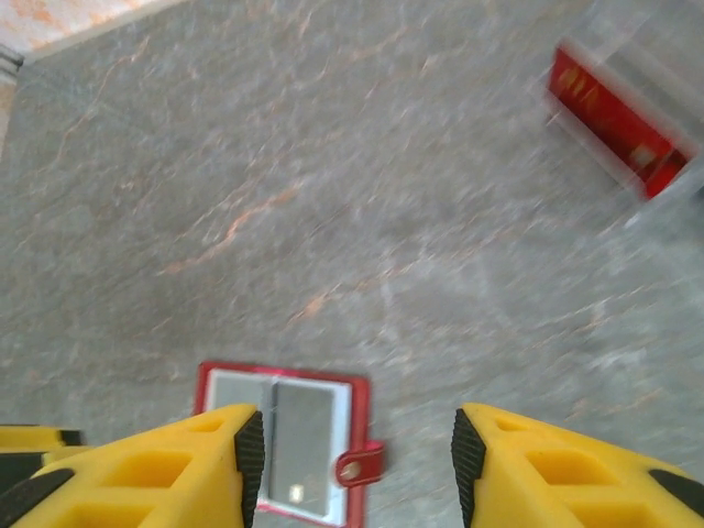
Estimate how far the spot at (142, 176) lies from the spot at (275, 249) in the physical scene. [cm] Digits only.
20.5
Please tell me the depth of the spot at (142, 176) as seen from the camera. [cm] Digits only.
46.1
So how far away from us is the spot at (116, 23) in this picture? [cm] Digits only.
54.0
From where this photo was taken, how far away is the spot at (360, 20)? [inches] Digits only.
14.5
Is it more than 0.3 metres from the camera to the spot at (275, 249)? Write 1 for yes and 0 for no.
1
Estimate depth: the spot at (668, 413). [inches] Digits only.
9.0
